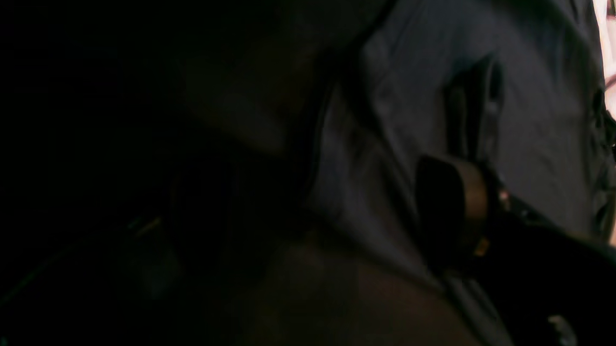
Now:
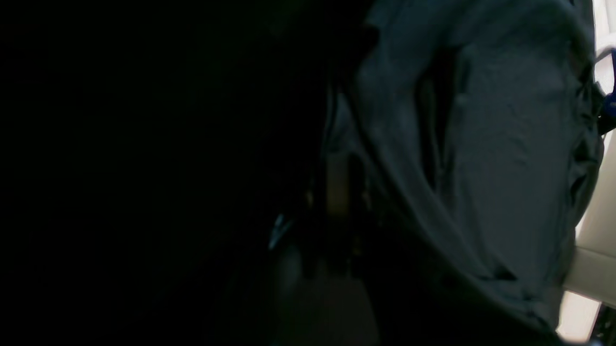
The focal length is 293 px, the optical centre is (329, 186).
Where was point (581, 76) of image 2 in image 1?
[593, 103]
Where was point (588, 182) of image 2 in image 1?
[610, 212]
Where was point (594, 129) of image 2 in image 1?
[611, 157]
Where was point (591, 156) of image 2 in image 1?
[610, 185]
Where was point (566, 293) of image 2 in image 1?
hidden
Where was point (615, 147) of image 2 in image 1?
out of view
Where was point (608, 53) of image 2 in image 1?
out of view
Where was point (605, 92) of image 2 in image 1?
out of view
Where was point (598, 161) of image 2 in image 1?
out of view
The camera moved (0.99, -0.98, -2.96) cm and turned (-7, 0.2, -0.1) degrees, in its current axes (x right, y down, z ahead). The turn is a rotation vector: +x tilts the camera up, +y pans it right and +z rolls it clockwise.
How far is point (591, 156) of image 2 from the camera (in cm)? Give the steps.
Same point in image 1: (610, 185)
Lens distortion: small
With the camera's turn undone = (610, 185) rotated by (7, -0.2, 0.1) degrees = (610, 150)
Parallax in x = 610 − 591 = 19 px
Pixels from centre = 610 − 329 = 281 px
Depth = (focal length × move right − pixels from centre × move ahead) / parallax = (293 × 0.99 − 281 × (-2.96)) / 19 = (290.07 − (-831.76)) / 19 = 1121.83 / 19 = 59.0 cm
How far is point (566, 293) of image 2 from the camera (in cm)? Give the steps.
Same point in image 1: hidden, so can't triangulate
Estimated depth ≈ 80.3 cm
